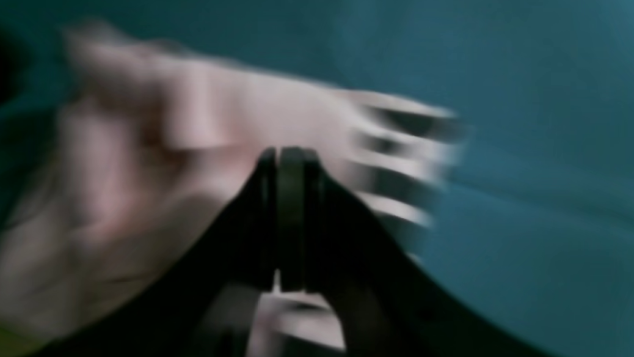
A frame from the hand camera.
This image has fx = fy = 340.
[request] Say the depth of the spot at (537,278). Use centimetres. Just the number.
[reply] 20.5
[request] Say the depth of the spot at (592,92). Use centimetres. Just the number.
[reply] 22.4
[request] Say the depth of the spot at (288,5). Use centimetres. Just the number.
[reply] 23.7
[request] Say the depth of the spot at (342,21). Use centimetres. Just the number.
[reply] 23.4
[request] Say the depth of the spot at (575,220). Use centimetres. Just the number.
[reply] 21.1
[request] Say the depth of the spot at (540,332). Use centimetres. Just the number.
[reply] 20.0
